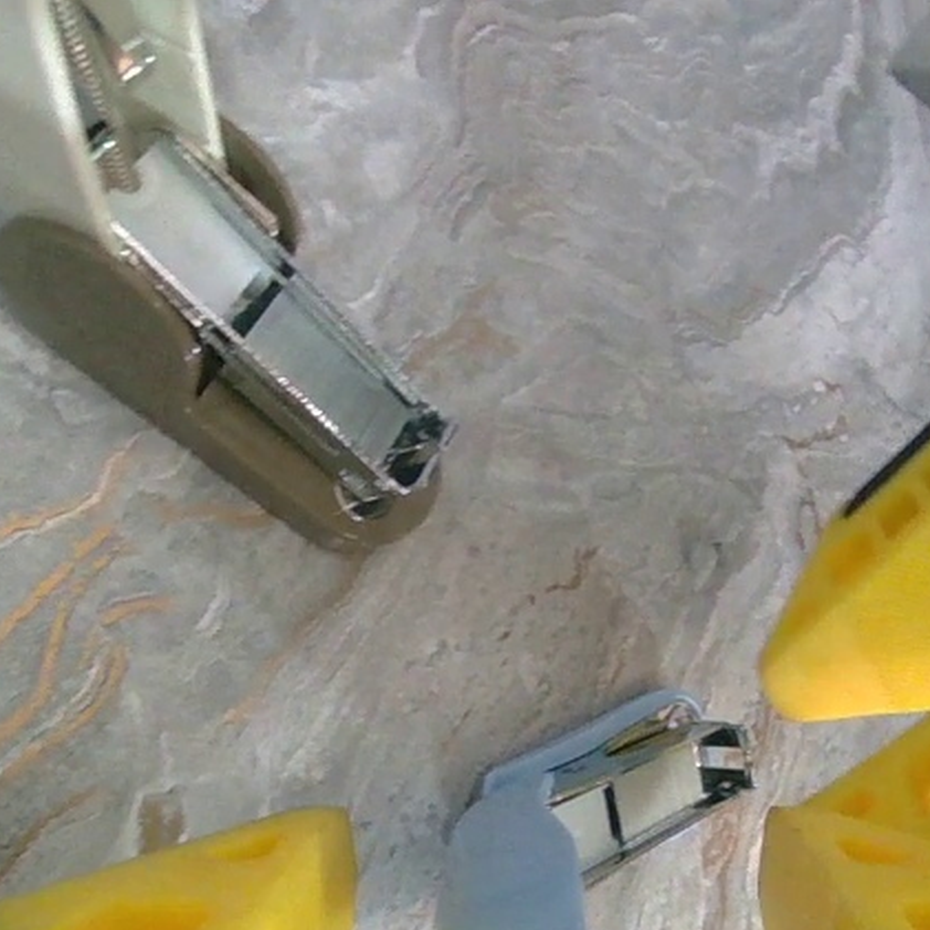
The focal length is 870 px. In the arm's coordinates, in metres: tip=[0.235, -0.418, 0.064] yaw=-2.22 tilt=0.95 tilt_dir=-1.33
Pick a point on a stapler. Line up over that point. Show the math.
Stapler: at (149, 219)
Going straight down, the gripper lands at: (340, 823)
Offset right in the picture: about -0.043 m
Offset up in the picture: about 0.069 m
Picture right, in the arm's axes = (cos(yaw), sin(yaw)) = (cos(-2.22), sin(-2.22)) = (-0.605, -0.797)
Picture up, in the arm's axes = (-sin(yaw), cos(yaw)) = (0.797, -0.605)
Move = offset right * picture right + offset up * picture up = -0.043 * (-0.605, -0.797) + 0.069 * (0.797, -0.605) = (0.081, -0.007) m
New position = tip + move = (0.235, -0.418) + (0.081, -0.007) = (0.316, -0.425) m
Distance to move = sqrt(0.081^2 + (-0.007)^2) = 0.081 m
Lined up to begin with (within 0.02 m)? 0.081 >= 0.02, so no
